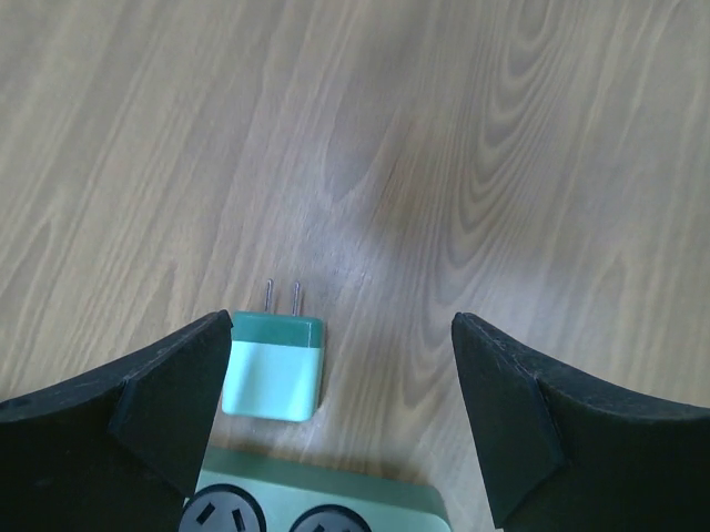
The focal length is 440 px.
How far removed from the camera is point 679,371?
0.20m

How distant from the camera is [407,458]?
202 millimetres

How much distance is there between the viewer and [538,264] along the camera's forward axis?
8.39 inches

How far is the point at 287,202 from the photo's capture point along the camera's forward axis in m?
0.22

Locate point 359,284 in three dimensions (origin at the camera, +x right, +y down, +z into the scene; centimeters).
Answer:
(0.1, 0.6, 21.5)

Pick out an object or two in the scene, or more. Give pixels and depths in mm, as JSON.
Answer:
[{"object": "small green-and-mint plug", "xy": [273, 365], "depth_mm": 184}, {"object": "green power strip", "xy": [332, 501], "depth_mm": 174}]

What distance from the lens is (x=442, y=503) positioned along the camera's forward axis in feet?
0.62

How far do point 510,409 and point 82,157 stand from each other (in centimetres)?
24.3

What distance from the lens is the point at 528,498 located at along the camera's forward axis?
0.286ft

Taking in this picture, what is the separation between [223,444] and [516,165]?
20.0cm

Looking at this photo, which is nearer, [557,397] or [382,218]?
[557,397]

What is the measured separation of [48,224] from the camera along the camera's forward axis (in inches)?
8.86

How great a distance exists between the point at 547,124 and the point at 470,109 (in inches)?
1.58

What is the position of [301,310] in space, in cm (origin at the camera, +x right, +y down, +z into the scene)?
(-2.8, 1.9, 21.4)

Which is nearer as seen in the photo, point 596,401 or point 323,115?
point 596,401

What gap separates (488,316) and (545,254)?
42 millimetres

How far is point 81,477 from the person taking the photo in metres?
0.07
